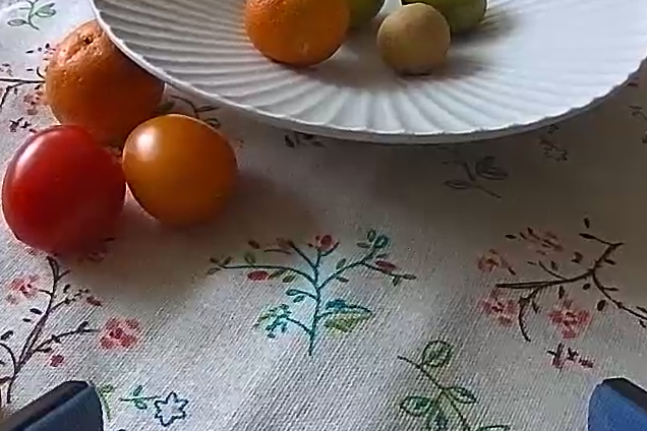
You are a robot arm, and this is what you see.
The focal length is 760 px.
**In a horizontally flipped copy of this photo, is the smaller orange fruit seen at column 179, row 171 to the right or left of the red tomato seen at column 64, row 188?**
Left.

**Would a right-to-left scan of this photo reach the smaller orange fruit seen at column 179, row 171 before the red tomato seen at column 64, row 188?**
Yes.

